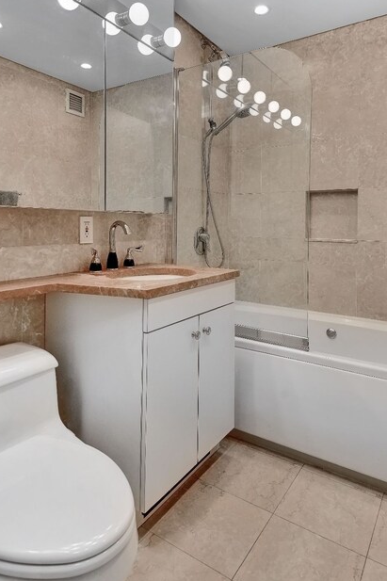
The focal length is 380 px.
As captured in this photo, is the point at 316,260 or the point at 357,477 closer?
the point at 357,477

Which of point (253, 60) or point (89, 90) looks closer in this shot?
point (89, 90)

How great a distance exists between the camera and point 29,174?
4.49 feet

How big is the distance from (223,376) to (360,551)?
0.77 metres

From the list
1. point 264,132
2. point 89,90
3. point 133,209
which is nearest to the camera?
point 89,90

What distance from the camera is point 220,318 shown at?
176cm

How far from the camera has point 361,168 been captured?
2.33 m

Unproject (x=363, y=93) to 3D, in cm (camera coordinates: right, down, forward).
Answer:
(109, -126, 225)

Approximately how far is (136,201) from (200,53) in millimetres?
1250

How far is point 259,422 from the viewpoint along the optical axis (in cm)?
205

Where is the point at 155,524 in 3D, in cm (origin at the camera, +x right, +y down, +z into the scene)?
(-14, 88, 164)

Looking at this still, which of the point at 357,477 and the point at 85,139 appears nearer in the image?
the point at 85,139

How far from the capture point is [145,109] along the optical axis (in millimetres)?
1833

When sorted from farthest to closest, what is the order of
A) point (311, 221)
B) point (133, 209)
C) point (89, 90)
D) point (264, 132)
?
point (311, 221) → point (264, 132) → point (133, 209) → point (89, 90)

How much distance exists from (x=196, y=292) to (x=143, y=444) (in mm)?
574

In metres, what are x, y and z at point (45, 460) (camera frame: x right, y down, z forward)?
(-0.42, 0.47, 1.18)

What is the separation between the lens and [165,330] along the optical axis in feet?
4.72

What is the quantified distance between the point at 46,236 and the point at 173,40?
1274 mm

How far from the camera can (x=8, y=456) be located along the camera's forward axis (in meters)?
1.21

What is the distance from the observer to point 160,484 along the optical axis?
1.54m

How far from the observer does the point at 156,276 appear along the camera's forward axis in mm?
1908

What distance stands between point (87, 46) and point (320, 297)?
2.04 m

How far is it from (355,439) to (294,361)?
1.32 feet
